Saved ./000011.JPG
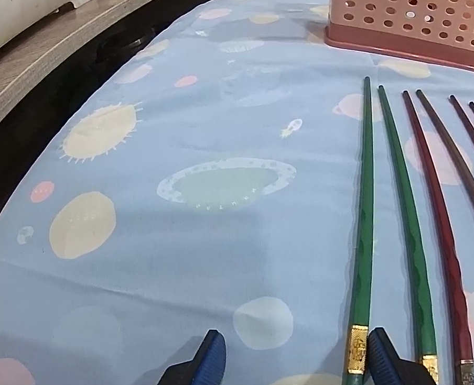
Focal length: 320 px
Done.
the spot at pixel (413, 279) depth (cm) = 12
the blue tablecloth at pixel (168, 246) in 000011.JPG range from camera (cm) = 16
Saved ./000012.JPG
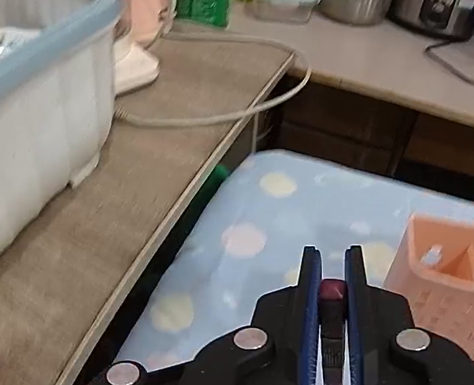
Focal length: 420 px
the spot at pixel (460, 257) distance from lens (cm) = 31
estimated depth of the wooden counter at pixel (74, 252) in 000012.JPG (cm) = 37
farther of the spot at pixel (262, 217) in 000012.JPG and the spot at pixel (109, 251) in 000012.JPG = spot at pixel (262, 217) in 000012.JPG
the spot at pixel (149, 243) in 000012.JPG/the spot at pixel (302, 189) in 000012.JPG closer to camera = spot at pixel (149, 243) in 000012.JPG
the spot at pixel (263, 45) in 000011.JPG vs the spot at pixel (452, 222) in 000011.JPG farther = spot at pixel (263, 45) in 000011.JPG
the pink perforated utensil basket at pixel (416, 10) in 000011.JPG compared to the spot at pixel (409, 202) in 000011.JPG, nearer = spot at pixel (409, 202) in 000011.JPG
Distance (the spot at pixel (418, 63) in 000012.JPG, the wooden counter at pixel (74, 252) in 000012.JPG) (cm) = 71
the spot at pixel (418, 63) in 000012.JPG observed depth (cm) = 75
